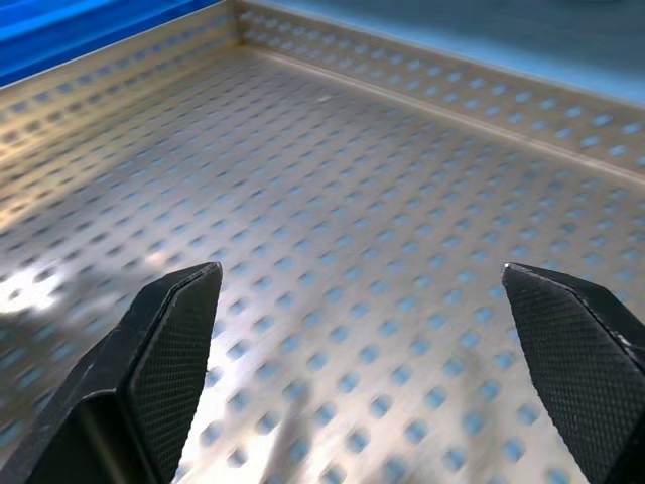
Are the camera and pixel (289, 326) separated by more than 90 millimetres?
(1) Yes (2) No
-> (1)
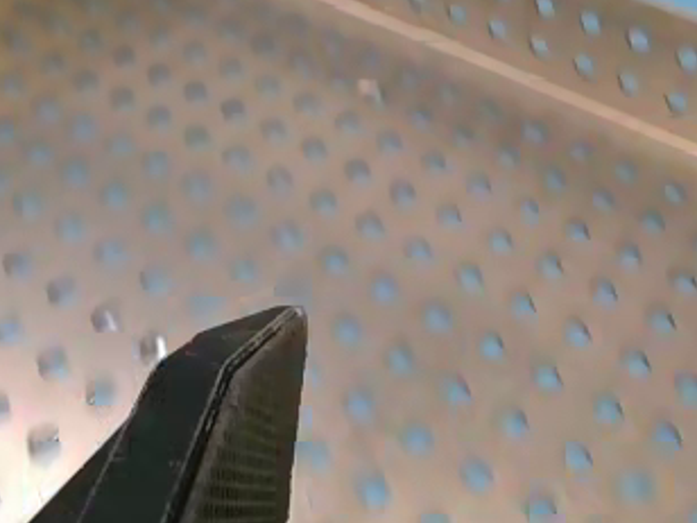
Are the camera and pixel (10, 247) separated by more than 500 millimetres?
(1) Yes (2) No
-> (2)
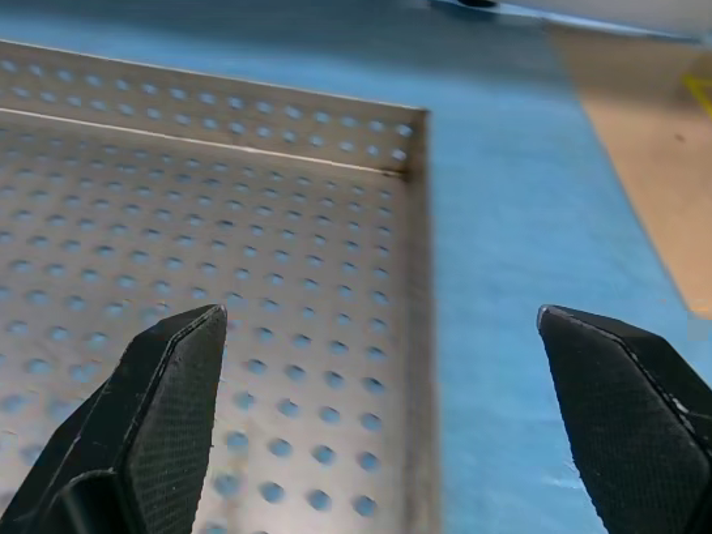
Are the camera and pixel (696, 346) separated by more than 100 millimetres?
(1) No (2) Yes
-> (2)
